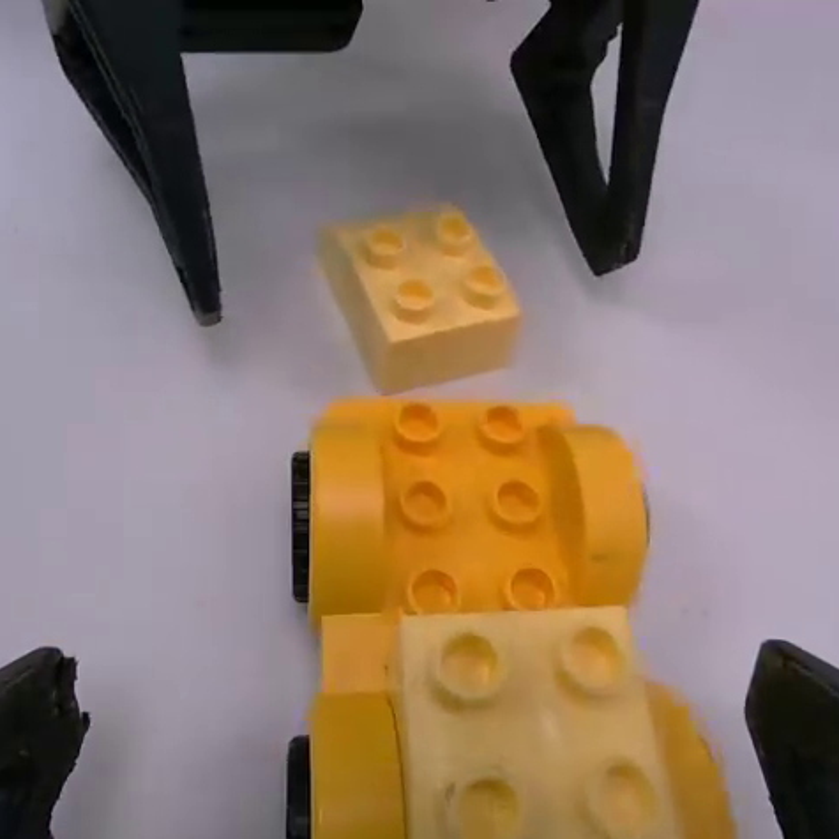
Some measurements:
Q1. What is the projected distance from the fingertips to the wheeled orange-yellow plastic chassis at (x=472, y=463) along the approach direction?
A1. 42 millimetres.

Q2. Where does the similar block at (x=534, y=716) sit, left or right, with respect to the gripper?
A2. Right.

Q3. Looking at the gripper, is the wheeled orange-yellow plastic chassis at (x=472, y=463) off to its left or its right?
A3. Right.

